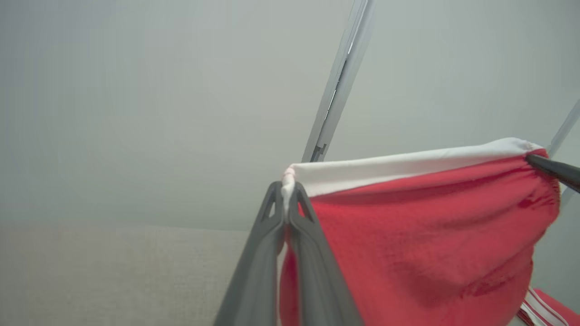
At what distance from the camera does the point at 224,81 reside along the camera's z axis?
51.9 cm

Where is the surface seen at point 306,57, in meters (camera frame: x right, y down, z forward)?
(0.042, -0.247, 0.545)

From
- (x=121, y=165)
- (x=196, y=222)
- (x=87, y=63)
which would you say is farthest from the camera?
(x=196, y=222)

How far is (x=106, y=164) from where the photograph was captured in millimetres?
521

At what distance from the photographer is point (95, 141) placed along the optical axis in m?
0.50

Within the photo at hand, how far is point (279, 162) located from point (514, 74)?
826 millimetres

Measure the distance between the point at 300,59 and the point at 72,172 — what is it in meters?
0.61

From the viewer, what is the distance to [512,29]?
2.084ft

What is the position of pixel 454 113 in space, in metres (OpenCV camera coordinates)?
(0.529, -0.144, 0.701)

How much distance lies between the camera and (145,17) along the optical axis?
43.0 centimetres

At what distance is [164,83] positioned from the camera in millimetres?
487

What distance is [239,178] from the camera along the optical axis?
0.62 metres

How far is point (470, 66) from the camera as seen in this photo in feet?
2.14

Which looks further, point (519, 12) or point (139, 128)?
point (519, 12)

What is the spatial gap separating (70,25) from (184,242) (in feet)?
1.54

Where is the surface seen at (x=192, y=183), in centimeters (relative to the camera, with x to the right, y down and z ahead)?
(-25.7, 6.7, 59.3)

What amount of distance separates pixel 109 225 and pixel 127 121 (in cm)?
27.9

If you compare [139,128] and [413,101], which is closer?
[139,128]

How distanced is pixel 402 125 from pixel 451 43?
0.863 feet

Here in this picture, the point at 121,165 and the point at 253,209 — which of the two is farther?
the point at 253,209

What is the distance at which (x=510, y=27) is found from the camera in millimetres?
633

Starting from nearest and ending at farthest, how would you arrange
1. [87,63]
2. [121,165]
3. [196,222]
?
[87,63] < [121,165] < [196,222]

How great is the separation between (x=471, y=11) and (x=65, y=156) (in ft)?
3.63
